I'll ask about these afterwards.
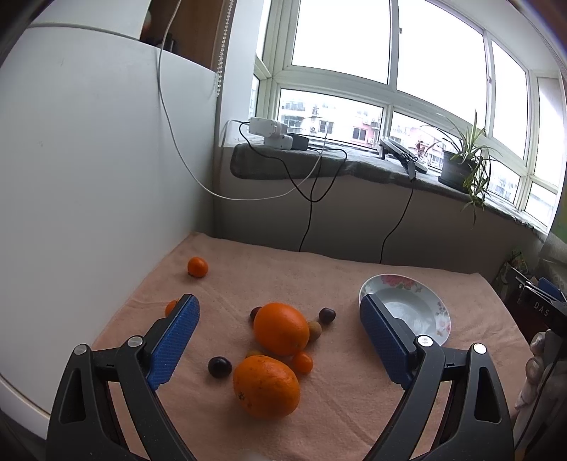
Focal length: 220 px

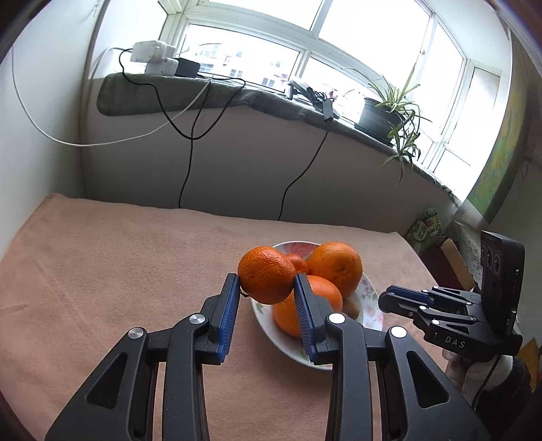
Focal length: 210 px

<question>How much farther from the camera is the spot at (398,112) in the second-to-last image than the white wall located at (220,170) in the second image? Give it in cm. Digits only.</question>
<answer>59.8</answer>
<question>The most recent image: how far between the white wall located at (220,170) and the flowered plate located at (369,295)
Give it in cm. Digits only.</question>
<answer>35.8</answer>
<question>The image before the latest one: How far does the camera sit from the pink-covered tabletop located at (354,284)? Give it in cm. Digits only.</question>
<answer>39.0</answer>
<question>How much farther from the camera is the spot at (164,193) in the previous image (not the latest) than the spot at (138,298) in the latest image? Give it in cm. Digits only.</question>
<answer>16.7</answer>
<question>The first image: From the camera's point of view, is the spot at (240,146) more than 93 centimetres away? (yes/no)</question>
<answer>No</answer>
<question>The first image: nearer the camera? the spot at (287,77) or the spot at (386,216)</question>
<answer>spot at (386,216)</answer>
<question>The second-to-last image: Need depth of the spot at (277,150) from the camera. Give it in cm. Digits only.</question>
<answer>51.6</answer>
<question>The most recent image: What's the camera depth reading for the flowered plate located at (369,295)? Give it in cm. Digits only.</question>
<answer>25.3</answer>
